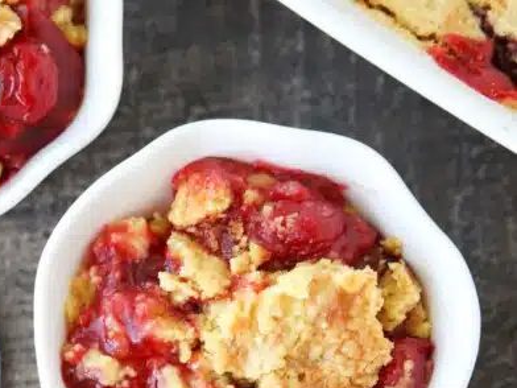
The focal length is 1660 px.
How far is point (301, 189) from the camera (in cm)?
39.0
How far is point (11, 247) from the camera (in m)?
0.437
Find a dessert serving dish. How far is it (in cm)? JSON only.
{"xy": [248, 338], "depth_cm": 38.4}
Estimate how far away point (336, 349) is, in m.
0.384
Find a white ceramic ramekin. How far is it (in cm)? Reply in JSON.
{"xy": [371, 202], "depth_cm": 39.8}
